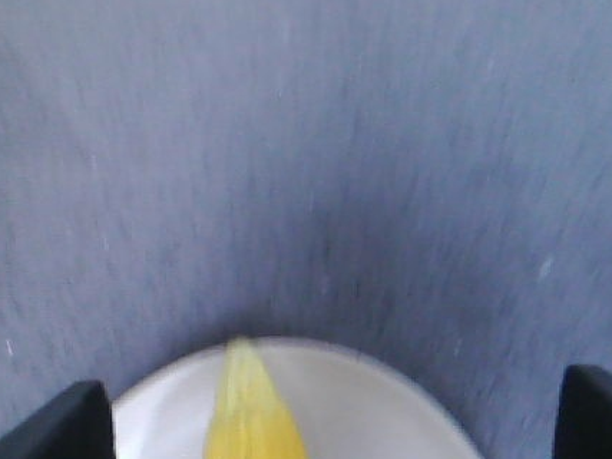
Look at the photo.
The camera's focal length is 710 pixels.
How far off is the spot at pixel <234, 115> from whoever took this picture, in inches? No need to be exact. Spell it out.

seventeen inches

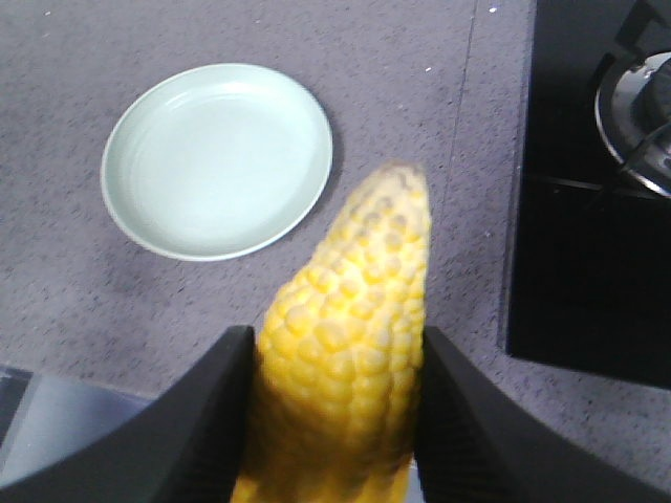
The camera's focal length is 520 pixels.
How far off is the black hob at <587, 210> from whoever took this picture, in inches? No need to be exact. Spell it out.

seventeen inches

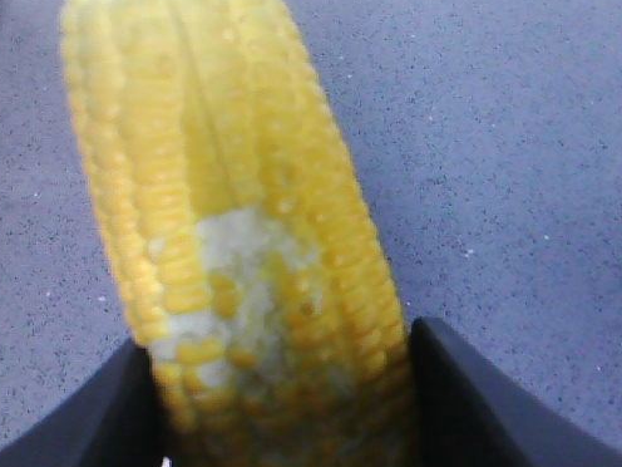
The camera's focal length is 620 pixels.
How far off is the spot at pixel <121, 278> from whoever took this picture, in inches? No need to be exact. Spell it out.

four inches

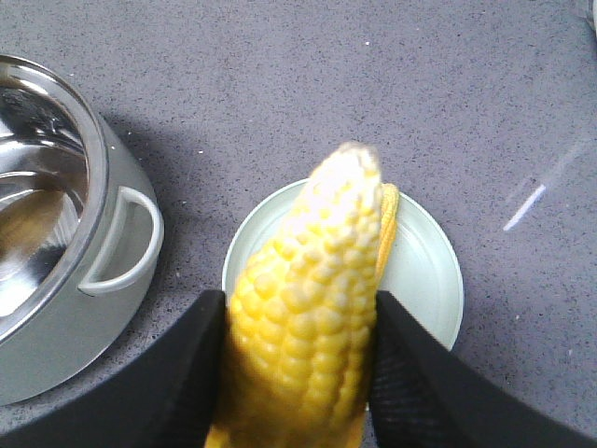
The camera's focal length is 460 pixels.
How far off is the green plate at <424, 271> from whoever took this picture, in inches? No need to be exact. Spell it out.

fifteen inches

